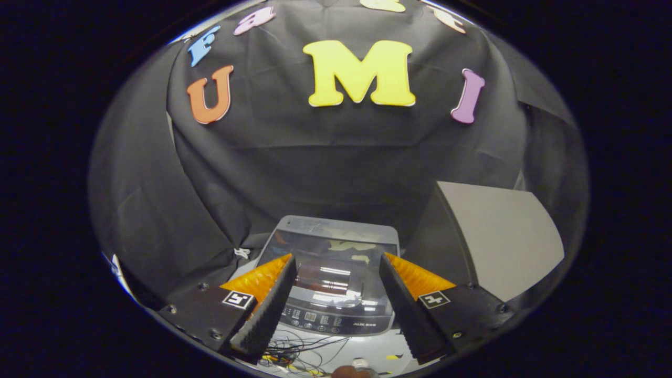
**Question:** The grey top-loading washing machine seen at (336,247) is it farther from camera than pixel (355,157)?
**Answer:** No.

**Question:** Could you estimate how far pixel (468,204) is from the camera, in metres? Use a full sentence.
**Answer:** Pixel (468,204) has a depth from the camera of 0.260 m.

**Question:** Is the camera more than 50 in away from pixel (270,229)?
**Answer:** No.

